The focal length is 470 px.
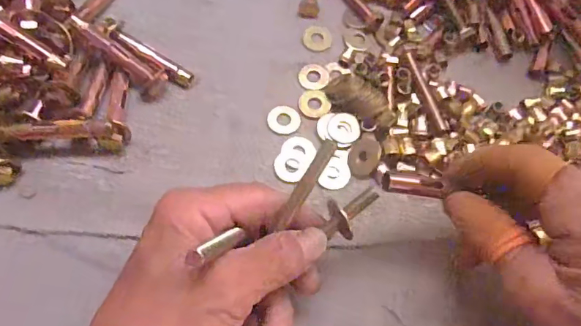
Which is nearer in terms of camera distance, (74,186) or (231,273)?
(231,273)

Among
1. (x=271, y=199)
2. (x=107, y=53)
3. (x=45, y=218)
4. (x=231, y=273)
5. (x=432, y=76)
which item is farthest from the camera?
(x=432, y=76)

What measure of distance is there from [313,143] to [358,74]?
5.8cm

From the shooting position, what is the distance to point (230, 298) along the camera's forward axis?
18.2 cm

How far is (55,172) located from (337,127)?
0.16 meters

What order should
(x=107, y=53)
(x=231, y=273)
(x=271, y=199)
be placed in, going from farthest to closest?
(x=107, y=53) → (x=271, y=199) → (x=231, y=273)

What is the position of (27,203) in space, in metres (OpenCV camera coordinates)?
(-0.141, 0.022, 0.252)

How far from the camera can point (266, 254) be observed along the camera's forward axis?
19.8 cm

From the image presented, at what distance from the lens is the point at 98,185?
25.9cm

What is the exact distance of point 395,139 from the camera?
279 millimetres

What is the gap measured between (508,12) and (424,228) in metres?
0.17

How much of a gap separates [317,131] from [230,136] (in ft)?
0.17

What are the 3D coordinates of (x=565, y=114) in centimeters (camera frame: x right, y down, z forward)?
(17.7, -3.1, 30.3)

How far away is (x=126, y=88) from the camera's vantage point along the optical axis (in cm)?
28.8

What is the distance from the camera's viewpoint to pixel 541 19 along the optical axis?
12.81 inches

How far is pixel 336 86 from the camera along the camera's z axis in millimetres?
305

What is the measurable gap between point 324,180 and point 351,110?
0.05m

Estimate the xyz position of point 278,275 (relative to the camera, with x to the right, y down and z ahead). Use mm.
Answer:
(-5, 48, 200)

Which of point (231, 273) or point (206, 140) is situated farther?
point (206, 140)

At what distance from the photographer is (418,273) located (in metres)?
0.26

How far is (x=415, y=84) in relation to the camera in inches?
11.85
